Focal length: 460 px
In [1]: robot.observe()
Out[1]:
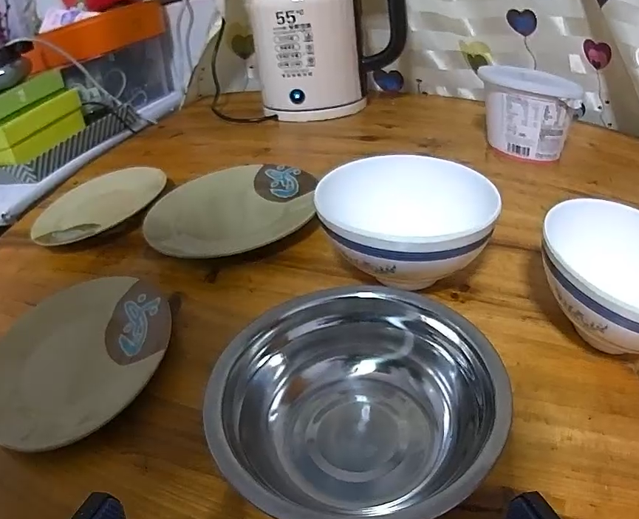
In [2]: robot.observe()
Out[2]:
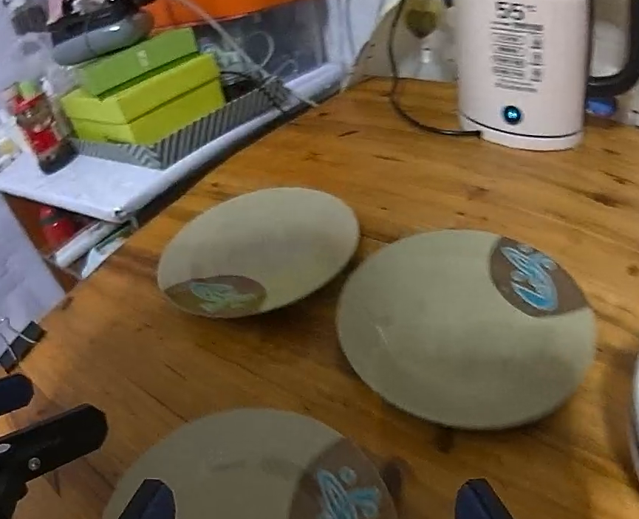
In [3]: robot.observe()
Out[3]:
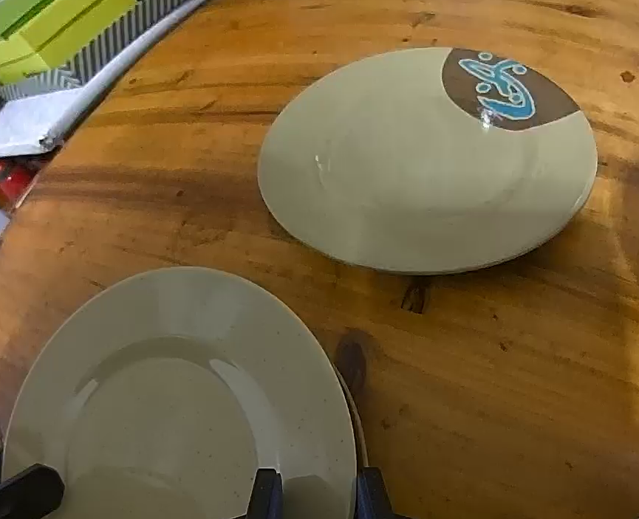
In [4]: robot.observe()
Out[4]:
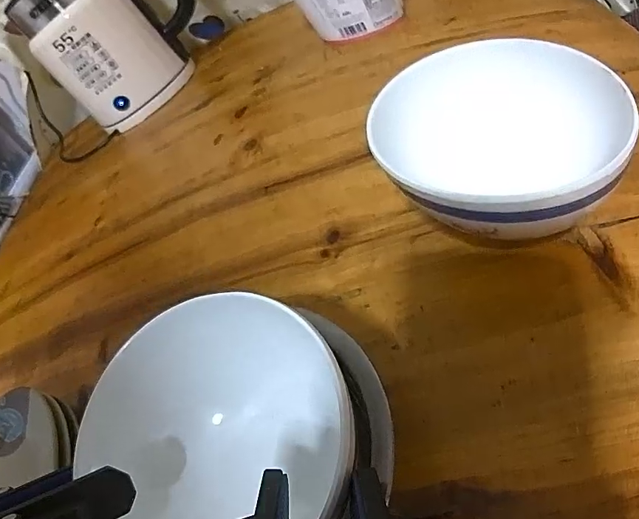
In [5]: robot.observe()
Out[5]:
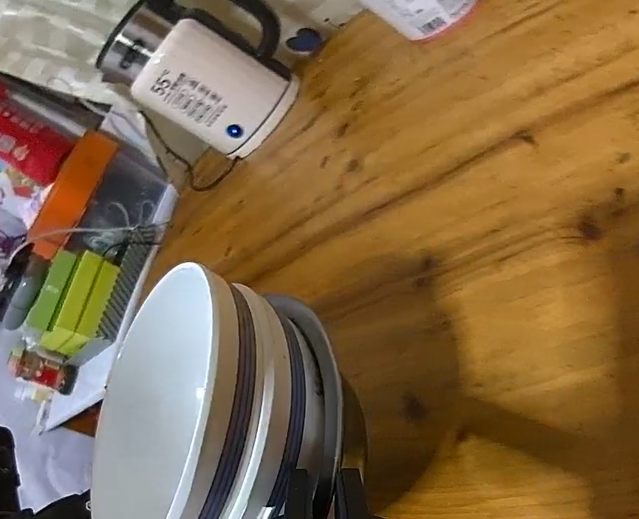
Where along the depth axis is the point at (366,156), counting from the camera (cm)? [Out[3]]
The camera is 20.8 centimeters from the point at (366,156).
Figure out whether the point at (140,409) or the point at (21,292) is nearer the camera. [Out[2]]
The point at (140,409) is in front.
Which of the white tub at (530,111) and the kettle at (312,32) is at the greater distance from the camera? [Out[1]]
I think the kettle.
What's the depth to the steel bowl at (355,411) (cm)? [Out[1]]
20.9 centimeters from the camera.
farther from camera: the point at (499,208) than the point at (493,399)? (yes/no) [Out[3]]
Yes
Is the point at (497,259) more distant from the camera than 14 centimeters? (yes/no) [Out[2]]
Yes
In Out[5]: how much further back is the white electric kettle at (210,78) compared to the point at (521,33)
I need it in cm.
Looks like 22.7 centimeters.
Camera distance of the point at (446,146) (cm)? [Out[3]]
Roughly 19.9 centimeters from the viewpoint.
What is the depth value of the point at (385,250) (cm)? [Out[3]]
16.5 centimeters from the camera.
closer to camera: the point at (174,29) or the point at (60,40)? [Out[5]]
That's the point at (174,29).
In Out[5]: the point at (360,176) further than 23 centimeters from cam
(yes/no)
Yes
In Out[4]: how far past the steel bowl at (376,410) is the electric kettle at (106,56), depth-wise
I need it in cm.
Depth difference is 31.7 centimeters.
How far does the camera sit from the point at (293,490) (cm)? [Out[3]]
Estimated at 11.5 centimeters.
